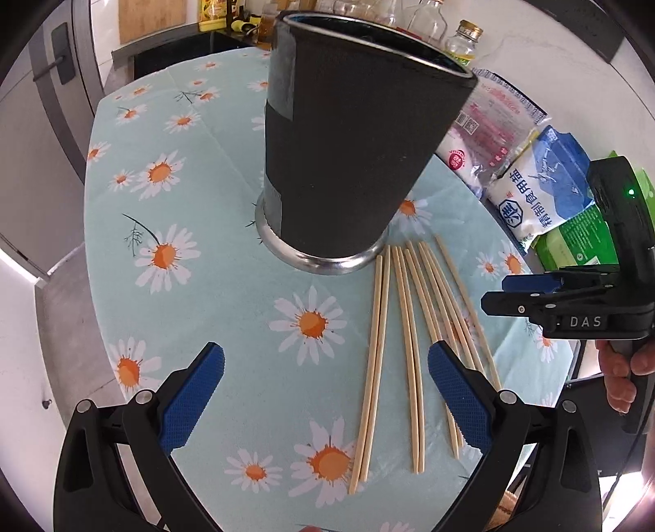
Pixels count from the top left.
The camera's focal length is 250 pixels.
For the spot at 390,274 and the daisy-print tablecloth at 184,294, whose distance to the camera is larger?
spot at 390,274
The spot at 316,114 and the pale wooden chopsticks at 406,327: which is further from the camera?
pale wooden chopsticks at 406,327
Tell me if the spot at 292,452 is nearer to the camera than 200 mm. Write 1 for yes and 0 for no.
1
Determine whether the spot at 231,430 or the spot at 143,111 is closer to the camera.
spot at 231,430
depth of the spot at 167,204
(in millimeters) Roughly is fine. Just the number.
199
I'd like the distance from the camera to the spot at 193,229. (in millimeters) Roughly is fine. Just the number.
195
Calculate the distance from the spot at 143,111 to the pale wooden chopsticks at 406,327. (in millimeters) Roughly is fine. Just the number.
470
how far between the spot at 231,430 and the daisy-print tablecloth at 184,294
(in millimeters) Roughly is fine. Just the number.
106
